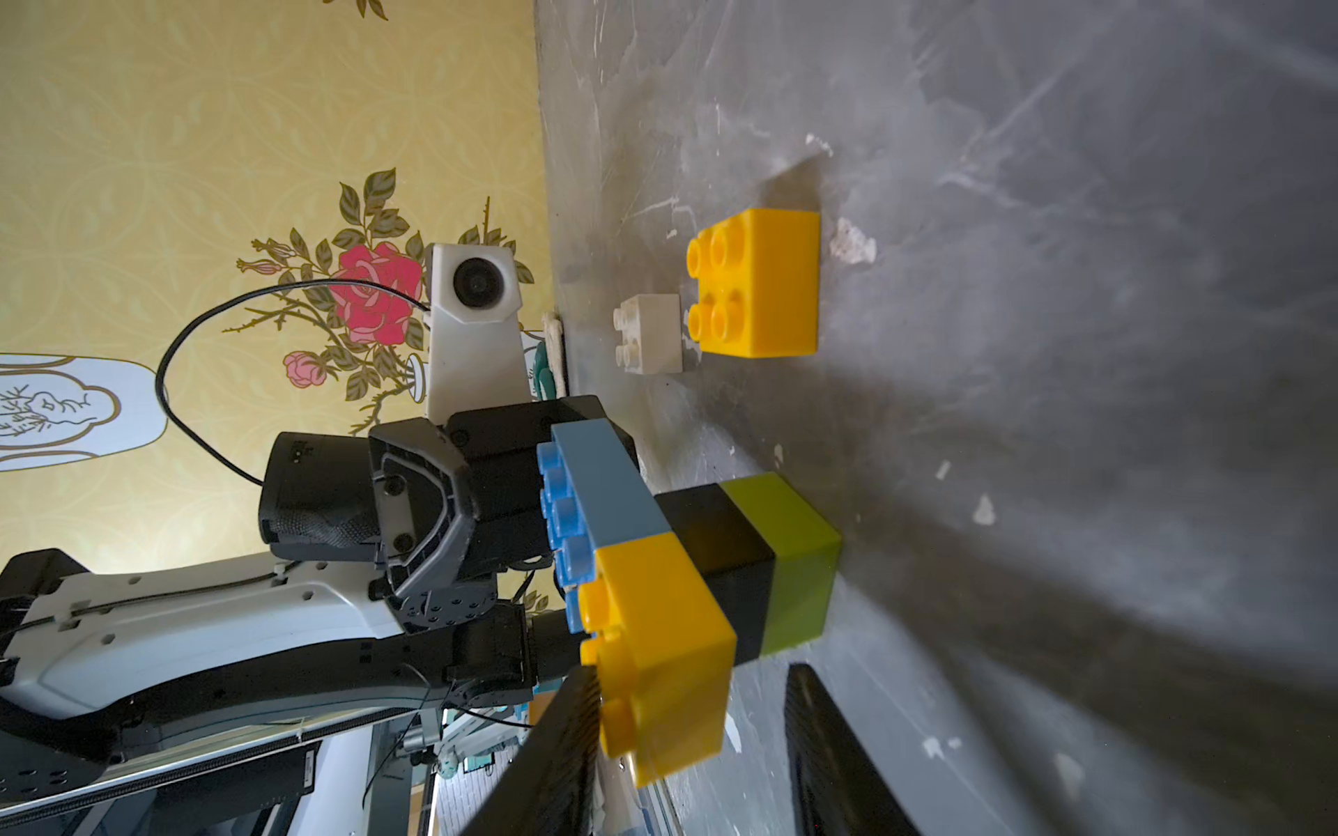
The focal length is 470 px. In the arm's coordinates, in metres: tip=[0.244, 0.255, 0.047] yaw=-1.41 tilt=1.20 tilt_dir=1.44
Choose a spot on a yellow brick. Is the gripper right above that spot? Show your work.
Yellow brick: pixel (667, 635)
Going straight down, the gripper lands at: (860, 637)
Gap right in the image ~ 0.007 m (measured in the arm's xy plane; from this camera angle, the point appears left of the landing spot)
Gap up in the image ~ 0.017 m
Image right, in the arm's axes = (cos(yaw), sin(yaw)) = (cos(-1.41), sin(-1.41)) = (0.160, -0.987)
Image up, in the arm's axes = (-sin(yaw), cos(yaw)) = (0.987, 0.160)
Move = gap right * image right + gap up * image up = 0.007 * (0.160, -0.987) + 0.017 * (0.987, 0.160) = (0.018, -0.004) m
Target = tip + move = (0.244, 0.255) + (0.018, -0.004) = (0.262, 0.251) m
Length of the move = sqrt(0.018**2 + (-0.004)**2) = 0.018 m
Lined up (within 0.02 m)? 0.018 < 0.02, so yes
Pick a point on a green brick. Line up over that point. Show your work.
Green brick: pixel (795, 565)
Going straight down, the gripper lands at: (860, 637)
Gap right in the image ~ -0.009 m
Gap up in the image ~ 0.016 m
Image right, in the arm's axes = (cos(yaw), sin(yaw)) = (cos(-1.41), sin(-1.41)) = (0.160, -0.987)
Image up, in the arm's axes = (-sin(yaw), cos(yaw)) = (0.987, 0.160)
Move = gap right * image right + gap up * image up = -0.009 * (0.160, -0.987) + 0.016 * (0.987, 0.160) = (0.014, 0.011) m
Target = tip + move = (0.244, 0.255) + (0.014, 0.011) = (0.258, 0.266) m
Length of the move = sqrt(0.014**2 + 0.011**2) = 0.018 m
Lined up before the move (within 0.02 m)? 0.018 < 0.02, so yes
